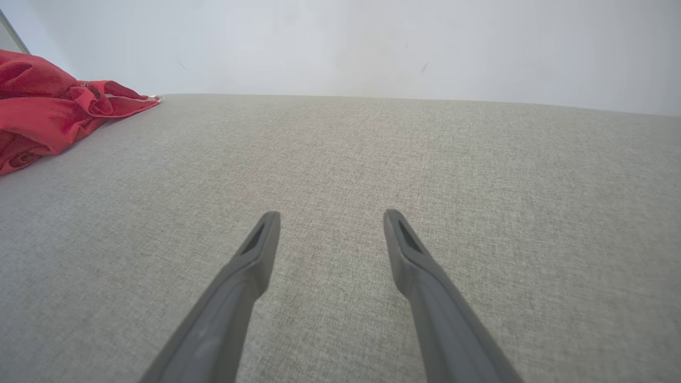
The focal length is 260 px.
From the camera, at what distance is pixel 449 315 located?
6.6cm

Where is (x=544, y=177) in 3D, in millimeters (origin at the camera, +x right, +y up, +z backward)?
(133, 23, -168)

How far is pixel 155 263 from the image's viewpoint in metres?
0.15

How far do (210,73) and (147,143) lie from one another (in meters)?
0.47

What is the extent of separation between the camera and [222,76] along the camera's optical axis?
2.030ft

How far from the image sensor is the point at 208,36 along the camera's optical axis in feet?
1.87

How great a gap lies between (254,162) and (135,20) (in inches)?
28.48

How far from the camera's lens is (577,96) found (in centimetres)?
40.1

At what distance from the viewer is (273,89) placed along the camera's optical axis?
59.2 centimetres

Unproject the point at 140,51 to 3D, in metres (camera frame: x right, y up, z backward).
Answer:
(-0.533, 0.421, -0.652)

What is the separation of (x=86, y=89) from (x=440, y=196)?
459mm

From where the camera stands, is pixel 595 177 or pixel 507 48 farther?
pixel 507 48

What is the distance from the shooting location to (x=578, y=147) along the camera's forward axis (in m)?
0.20

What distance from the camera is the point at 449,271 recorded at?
12.5 cm

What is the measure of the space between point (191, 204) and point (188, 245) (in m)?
0.04

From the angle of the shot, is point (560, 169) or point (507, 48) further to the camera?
point (507, 48)

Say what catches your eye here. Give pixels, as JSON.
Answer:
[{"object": "garment", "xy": [48, 112]}]
